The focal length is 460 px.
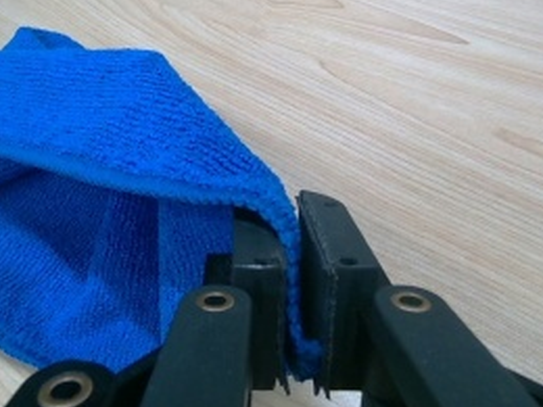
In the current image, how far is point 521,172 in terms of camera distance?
0.186 m

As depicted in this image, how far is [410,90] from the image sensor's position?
21.8cm

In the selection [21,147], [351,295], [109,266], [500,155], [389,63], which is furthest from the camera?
[389,63]

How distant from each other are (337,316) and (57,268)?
0.126 m

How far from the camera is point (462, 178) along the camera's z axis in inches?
7.32

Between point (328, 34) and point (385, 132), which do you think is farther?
point (328, 34)

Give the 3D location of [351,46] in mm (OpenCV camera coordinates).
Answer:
(42, -83, 241)

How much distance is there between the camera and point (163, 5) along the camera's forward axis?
28.1cm

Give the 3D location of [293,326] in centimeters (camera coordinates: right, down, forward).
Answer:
(0.4, 2.3, 8.5)

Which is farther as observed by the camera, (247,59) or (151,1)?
(151,1)

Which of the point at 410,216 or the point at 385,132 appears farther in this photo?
the point at 385,132

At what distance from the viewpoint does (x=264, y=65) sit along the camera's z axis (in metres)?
0.237

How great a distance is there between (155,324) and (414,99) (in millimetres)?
153

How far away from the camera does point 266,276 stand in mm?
78

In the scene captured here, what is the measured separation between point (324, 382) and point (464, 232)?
0.112m

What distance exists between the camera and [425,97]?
0.215 meters

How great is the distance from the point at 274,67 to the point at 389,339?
193 mm

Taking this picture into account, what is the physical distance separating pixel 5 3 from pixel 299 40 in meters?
0.210

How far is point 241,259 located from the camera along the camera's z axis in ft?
0.264

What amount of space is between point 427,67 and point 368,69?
0.028m

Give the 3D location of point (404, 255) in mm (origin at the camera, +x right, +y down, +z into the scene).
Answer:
(48, 19, 167)

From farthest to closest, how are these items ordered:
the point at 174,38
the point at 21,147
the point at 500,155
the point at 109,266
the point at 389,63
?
1. the point at 174,38
2. the point at 389,63
3. the point at 500,155
4. the point at 109,266
5. the point at 21,147

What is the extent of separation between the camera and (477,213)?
17.6 cm
